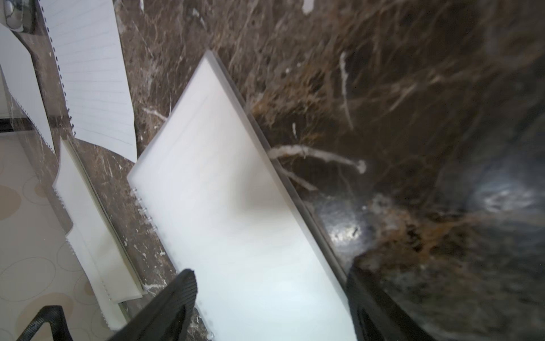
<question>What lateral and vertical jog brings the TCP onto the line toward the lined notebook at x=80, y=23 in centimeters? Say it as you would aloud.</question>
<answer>Eighteen centimetres left / twelve centimetres up</answer>
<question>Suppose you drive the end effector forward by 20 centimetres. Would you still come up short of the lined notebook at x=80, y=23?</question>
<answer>No</answer>
